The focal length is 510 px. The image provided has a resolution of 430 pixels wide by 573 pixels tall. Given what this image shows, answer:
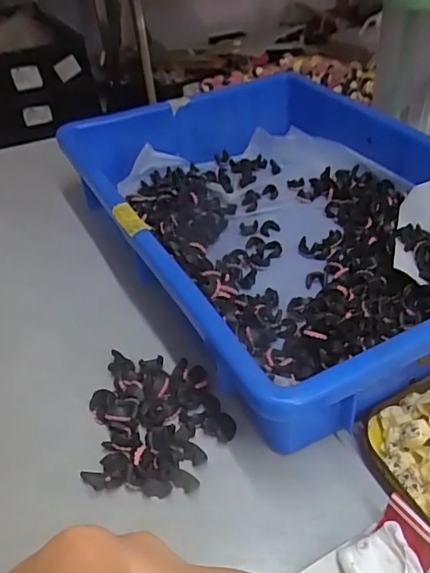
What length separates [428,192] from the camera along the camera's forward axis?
38.2 cm

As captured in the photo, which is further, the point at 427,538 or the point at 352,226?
the point at 352,226

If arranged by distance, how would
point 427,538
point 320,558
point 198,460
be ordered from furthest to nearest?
point 198,460
point 320,558
point 427,538

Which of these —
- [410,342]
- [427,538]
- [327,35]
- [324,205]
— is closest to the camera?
[427,538]

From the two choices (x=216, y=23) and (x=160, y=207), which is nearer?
(x=160, y=207)

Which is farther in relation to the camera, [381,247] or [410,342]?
[381,247]

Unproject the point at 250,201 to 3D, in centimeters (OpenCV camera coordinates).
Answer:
(3.2, -7.1, 46.3)

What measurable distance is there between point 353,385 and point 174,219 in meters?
0.252

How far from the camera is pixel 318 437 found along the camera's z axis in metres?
0.271

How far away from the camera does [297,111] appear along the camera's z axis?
0.548 metres

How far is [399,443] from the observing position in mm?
251

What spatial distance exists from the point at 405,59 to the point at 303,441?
0.367m

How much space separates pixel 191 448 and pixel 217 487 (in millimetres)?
29

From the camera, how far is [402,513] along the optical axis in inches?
8.38

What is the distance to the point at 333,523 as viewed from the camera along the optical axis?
236 mm

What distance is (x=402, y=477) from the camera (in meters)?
0.238

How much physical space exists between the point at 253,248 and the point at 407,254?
118 mm

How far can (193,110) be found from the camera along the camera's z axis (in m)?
0.514

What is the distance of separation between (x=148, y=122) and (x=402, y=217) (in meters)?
0.250

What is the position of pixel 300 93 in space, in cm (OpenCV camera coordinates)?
(8.5, -18.1, 53.1)

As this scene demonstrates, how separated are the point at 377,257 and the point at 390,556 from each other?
0.736 ft

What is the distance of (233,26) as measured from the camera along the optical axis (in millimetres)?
2660

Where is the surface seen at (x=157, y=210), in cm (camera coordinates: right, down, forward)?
(-4.6, -6.0, 45.7)
